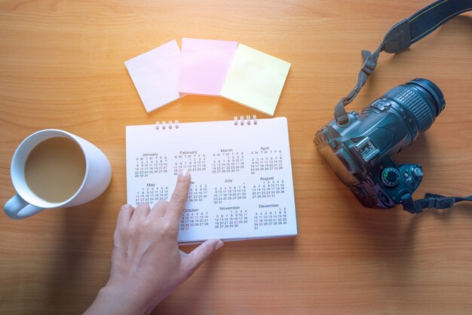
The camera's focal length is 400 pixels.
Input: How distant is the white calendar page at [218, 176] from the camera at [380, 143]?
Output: around 0.201 m
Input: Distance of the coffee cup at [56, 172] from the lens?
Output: around 0.464 m
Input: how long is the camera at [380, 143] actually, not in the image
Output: around 0.158 m
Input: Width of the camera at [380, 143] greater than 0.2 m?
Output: no
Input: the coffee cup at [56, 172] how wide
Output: around 0.093 m
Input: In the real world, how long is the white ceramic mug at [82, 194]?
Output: around 0.126 m
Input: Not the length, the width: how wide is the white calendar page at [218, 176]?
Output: around 0.224 m
